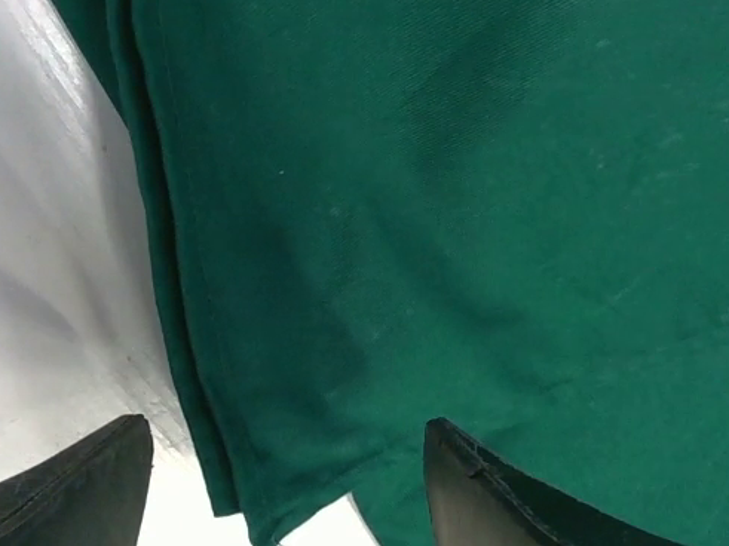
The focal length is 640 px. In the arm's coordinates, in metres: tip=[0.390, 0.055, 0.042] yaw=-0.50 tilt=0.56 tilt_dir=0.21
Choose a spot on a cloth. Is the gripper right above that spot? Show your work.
Cloth: pixel (544, 214)
Going straight down, the gripper lands at: (246, 374)
Error right in the picture ≈ 0.091 m
Error up in the picture ≈ 0.032 m
Picture right, in the arm's axes = (cos(yaw), sin(yaw)) = (cos(-0.50), sin(-0.50)) = (0.878, -0.479)
Picture up, in the arm's axes = (-sin(yaw), cos(yaw)) = (0.479, 0.878)
Move = error right × picture right + error up × picture up = 0.091 × (0.878, -0.479) + 0.032 × (0.479, 0.878) = (0.095, -0.015) m
Target = tip + move = (0.390, 0.055) + (0.095, -0.015) = (0.485, 0.040) m
Distance to move = √(0.095² + (-0.015)²) = 0.096 m
Lined up (within 0.02 m)? 0.096 ≥ 0.02, so no
